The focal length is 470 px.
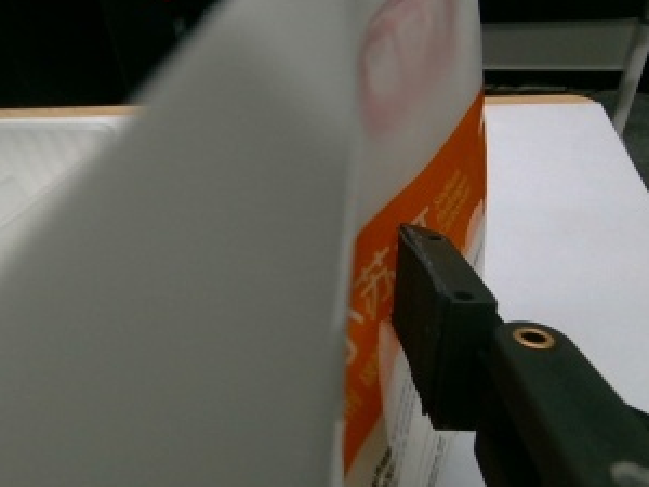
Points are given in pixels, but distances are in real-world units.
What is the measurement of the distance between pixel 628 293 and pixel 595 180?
0.11m

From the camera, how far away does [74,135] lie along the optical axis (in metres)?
0.26

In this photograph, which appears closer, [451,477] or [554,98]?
[451,477]

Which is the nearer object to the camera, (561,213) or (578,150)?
(561,213)

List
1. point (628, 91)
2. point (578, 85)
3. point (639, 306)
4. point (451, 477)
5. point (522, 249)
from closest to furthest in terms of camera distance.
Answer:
point (451, 477)
point (639, 306)
point (522, 249)
point (628, 91)
point (578, 85)

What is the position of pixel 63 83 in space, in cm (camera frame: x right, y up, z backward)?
(-79.7, 48.9, -141.5)

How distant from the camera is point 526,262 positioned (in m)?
0.27

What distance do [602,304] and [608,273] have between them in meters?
0.03

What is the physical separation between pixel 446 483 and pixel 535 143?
27.6 cm

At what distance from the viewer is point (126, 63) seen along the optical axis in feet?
4.82

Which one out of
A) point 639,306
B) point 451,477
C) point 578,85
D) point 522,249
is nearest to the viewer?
point 451,477

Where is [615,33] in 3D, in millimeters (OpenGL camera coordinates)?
(868, 627, -1416)

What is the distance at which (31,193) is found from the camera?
0.28m

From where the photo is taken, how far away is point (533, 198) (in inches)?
12.31

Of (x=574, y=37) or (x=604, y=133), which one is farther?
(x=574, y=37)

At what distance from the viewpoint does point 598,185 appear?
12.41 inches

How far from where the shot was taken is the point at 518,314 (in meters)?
0.24

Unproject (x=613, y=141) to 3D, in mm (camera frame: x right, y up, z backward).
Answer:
(216, 76, -355)

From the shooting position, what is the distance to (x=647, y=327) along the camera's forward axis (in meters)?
0.23

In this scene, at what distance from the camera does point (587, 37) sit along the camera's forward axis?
1.45m

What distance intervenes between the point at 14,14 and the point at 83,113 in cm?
104.4

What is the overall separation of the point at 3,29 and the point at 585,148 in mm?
1509

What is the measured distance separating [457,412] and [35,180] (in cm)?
28.9
